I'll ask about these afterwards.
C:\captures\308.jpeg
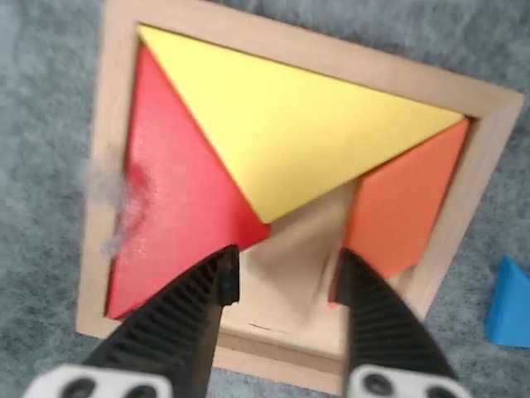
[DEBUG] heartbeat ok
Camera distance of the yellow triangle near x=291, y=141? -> 113 mm
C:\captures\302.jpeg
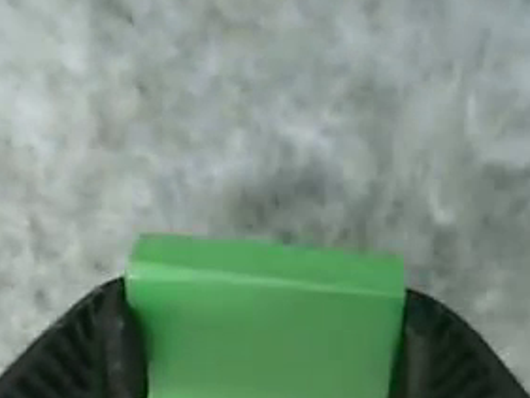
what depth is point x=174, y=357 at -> 127 mm
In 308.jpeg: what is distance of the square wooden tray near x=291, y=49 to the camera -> 105 mm
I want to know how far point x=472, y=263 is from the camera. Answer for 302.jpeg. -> 142 mm
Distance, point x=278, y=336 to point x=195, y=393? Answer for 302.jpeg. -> 17 mm
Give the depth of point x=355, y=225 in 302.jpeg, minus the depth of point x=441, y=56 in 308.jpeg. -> 28 mm
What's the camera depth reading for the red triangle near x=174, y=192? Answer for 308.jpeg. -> 119 mm
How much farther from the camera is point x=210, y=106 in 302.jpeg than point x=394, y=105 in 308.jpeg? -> 23 mm
